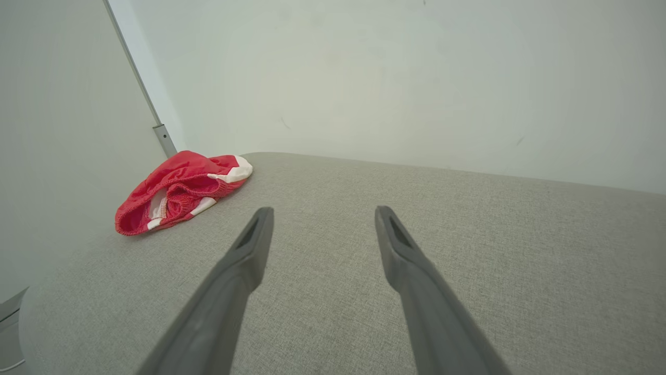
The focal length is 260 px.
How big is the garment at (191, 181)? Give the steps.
Real size ~ 22.9 cm
Edges: (116, 230), (232, 155)
Size in the image = sqrt((232 - 116)**2 + (230 - 155)**2) = 138 px
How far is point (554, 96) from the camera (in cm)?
39.9
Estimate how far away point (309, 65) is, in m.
0.608
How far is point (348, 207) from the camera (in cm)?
31.6
